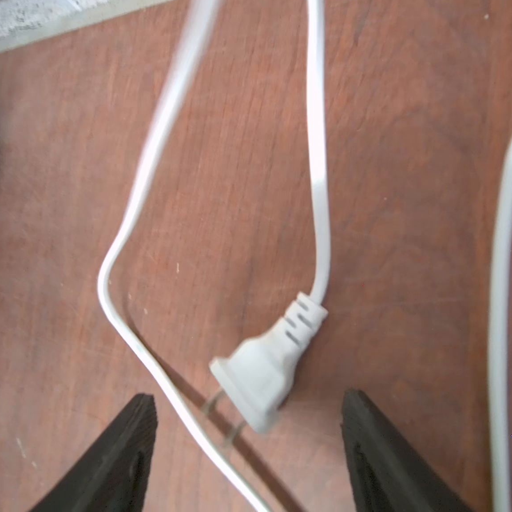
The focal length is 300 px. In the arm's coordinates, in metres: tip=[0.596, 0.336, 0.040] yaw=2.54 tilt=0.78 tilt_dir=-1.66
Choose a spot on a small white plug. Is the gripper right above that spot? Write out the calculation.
Small white plug: at (254, 375)
Spot straight below the gripper: (269, 405)
Error right in the image ≈ -0.005 m
Error up in the image ≈ 0.009 m
Image right, in the arm's axes = (cos(yaw), sin(yaw)) = (cos(2.54), sin(2.54)) = (-0.824, 0.566)
Image up, in the arm's axes = (-sin(yaw), cos(yaw)) = (-0.566, -0.824)
Move = error right * image right + error up * image up = -0.005 * (-0.824, 0.566) + 0.009 * (-0.566, -0.824) = (-0.001, -0.010) m
Target = tip + move = (0.596, 0.336) + (-0.001, -0.010) = (0.595, 0.326) m
Length of the move = sqrt((-0.001)^2 + (-0.010)^2) = 0.010 m
Lined up (within 0.02 m)? 0.010 < 0.02, so yes
